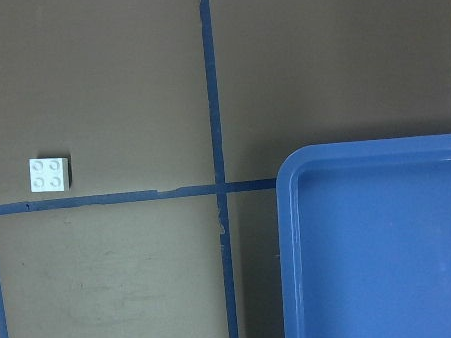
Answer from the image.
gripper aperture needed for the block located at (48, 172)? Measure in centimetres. Best guess: 3.5 centimetres.
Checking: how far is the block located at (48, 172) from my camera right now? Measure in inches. Looks like 17.7 inches.
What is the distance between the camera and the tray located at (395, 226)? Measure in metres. I'd say 0.463 metres.
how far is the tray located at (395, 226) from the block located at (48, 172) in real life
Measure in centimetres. Around 34.6 centimetres, point to point.
